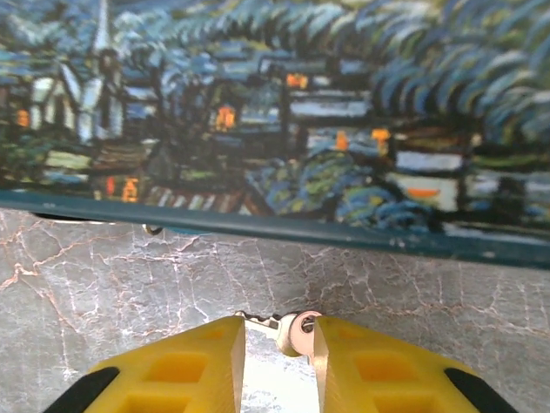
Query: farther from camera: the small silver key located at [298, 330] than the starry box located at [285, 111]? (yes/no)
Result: Yes
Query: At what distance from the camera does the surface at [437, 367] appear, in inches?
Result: 2.5 inches
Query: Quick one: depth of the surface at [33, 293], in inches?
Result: 6.2 inches
